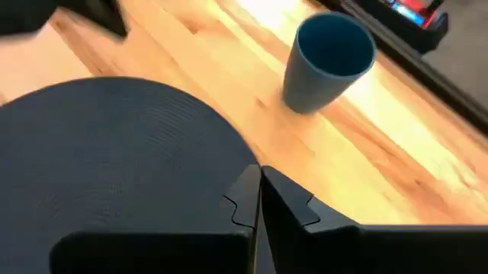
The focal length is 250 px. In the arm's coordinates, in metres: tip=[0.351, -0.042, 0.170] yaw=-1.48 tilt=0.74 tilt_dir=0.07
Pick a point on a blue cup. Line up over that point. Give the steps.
Blue cup: pixel (332, 54)
Spot straight below the gripper: (250, 212)
Gap right in the picture ≈ 0.094 m
Gap up in the picture ≈ 0.170 m
Picture right, in the arm's axes = (cos(yaw), sin(yaw)) = (cos(-1.48), sin(-1.48)) = (0.091, -0.996)
Picture up, in the arm's axes = (-sin(yaw), cos(yaw)) = (0.996, 0.091)
Move = gap right × picture right + gap up × picture up = 0.094 × (0.091, -0.996) + 0.170 × (0.996, 0.091) = (0.178, -0.078) m
New position = tip + move = (0.351, -0.042) + (0.178, -0.078) = (0.529, -0.120) m
Distance to move = √(0.178² + (-0.078)²) = 0.194 m
Lined up before moving (within 0.02 m)? 0.194 ≥ 0.02, so no
